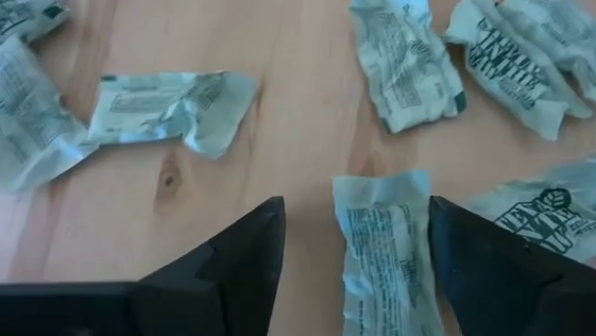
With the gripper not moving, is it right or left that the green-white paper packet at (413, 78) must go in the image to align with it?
Left

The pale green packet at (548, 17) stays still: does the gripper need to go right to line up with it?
Yep

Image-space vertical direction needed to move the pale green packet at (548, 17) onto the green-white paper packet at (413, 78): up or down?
Down

